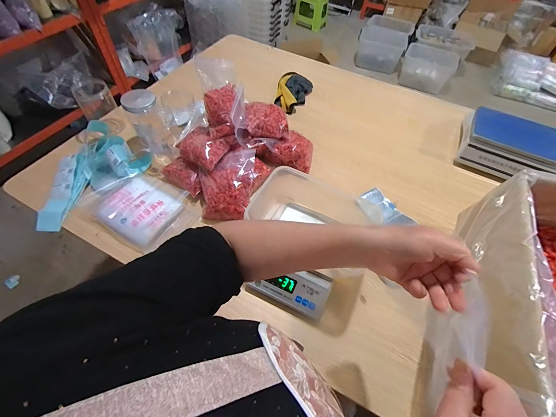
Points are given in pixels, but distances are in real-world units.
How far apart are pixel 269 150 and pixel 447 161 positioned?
0.627 m

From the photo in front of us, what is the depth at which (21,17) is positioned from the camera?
4.357ft

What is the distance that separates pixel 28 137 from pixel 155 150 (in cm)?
175.0

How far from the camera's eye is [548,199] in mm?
564

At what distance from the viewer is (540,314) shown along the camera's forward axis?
0.387m

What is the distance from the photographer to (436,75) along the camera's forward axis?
7.620 ft

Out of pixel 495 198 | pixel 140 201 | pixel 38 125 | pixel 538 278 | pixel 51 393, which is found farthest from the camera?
pixel 38 125

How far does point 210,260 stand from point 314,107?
915mm

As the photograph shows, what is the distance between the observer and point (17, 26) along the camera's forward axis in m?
1.368

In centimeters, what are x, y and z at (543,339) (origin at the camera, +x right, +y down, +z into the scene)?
(36.8, 18.1, 37.0)

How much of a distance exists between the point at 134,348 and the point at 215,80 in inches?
29.46

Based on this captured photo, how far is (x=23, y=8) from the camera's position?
1270mm

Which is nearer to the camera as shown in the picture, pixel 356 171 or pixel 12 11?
pixel 356 171

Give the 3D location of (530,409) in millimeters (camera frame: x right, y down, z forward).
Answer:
(308, 245, 326)

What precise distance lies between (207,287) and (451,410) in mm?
247

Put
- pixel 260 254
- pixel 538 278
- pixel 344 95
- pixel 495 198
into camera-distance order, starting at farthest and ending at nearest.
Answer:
pixel 344 95
pixel 495 198
pixel 538 278
pixel 260 254

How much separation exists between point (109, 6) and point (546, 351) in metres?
2.307

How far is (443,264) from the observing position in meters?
0.288

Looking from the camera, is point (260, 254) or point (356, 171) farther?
point (356, 171)

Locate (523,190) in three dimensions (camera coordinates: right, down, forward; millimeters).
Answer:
(476, -35, 519)

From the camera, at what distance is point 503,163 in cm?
86.4

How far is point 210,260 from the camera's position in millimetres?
313
